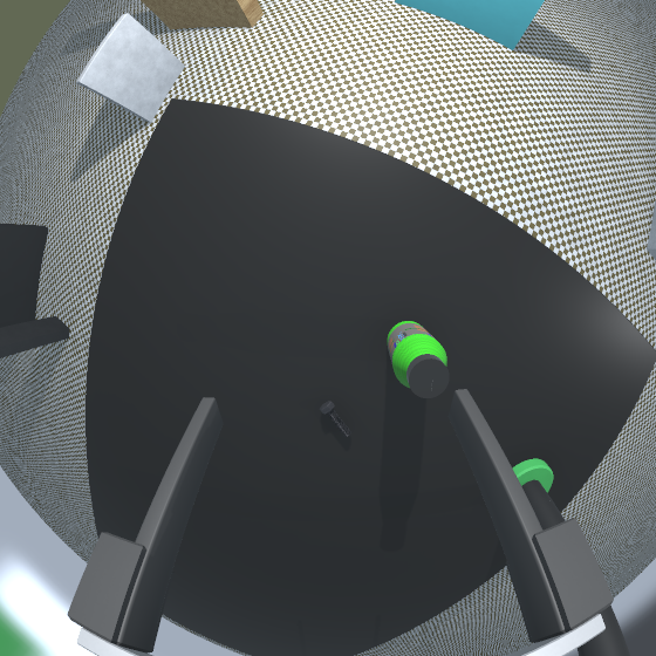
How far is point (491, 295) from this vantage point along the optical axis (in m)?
0.29

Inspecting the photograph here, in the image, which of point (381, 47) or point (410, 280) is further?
point (381, 47)

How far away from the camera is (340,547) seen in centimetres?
38.5

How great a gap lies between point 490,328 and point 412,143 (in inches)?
35.43

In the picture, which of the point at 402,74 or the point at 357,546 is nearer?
the point at 357,546

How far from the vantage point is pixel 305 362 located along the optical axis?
0.34m

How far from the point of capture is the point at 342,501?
365 millimetres

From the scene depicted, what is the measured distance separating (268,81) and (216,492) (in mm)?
1379

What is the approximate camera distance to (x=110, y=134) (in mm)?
1024

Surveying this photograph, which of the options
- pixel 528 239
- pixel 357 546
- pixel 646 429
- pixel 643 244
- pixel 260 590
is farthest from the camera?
pixel 646 429

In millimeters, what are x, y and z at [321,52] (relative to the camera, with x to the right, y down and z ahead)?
(-27, -1152, 849)

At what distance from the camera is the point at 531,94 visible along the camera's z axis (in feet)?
2.48

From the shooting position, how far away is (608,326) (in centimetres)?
27.2

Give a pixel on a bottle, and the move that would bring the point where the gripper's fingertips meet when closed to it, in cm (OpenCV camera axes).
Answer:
(419, 359), offset (6.2, -1.4, 7.5)

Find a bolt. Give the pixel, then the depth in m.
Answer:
[335,417], 0.330 m

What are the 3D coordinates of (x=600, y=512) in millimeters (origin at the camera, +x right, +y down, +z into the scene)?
(1736, 1176, 1027)

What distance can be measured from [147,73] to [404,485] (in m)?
1.65

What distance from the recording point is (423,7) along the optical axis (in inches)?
27.77

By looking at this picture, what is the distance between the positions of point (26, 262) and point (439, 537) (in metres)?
2.28
